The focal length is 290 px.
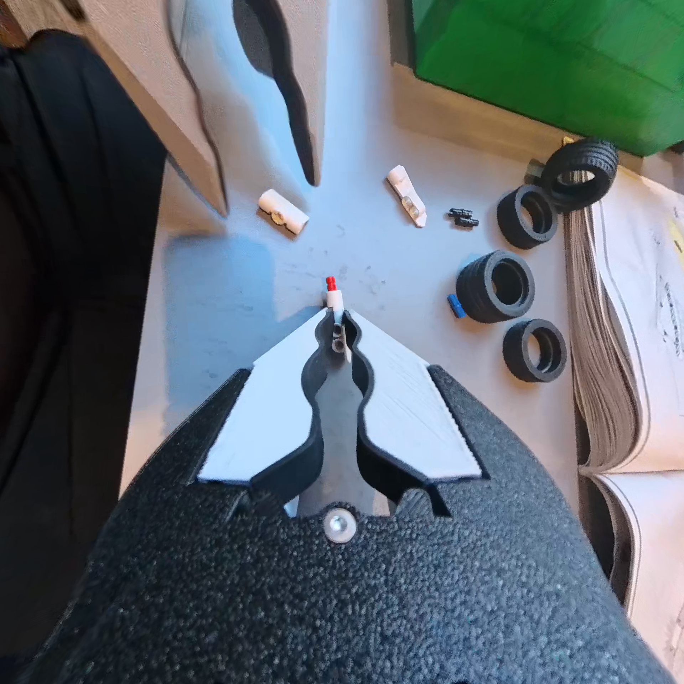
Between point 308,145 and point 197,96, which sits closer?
point 197,96

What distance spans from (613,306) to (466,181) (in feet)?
0.441

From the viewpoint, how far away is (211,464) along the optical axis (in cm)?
6.6

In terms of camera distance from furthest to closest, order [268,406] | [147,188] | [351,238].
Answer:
[147,188] > [351,238] > [268,406]

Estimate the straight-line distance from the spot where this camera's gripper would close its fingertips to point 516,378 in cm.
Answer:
13.4

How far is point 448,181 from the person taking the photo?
0.646 feet

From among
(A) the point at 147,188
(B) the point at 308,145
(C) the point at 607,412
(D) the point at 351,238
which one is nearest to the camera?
(B) the point at 308,145

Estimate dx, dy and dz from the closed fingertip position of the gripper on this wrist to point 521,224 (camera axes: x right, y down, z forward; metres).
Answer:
(0.122, -0.066, 0.042)

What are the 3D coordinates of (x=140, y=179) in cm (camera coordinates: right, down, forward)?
(-15.6, -12.6, 22.2)

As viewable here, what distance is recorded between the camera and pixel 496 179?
212 mm

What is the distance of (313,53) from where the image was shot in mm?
110

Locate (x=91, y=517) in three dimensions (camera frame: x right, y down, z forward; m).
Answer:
(-0.156, 0.109, 0.179)

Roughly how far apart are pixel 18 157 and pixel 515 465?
0.320 meters

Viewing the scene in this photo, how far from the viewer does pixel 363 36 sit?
18.6 centimetres

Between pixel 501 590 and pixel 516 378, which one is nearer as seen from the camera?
pixel 501 590

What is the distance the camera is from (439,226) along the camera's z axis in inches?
7.48

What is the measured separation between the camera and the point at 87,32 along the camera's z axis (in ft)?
0.272

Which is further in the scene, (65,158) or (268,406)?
(65,158)

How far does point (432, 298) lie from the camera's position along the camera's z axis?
0.596 ft

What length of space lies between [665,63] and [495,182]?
0.389 feet

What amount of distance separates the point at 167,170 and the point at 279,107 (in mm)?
73

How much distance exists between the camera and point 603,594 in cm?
4.7

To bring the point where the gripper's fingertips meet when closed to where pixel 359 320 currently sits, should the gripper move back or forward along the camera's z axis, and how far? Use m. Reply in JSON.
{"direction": "back", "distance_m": 0.029}

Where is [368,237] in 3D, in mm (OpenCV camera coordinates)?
(16, -62, 171)

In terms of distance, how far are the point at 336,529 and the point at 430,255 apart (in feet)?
0.556

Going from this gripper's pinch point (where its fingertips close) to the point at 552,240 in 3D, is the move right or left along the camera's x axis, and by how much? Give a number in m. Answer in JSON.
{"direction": "right", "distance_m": 0.166}

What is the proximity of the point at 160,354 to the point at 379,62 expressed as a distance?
0.225 m
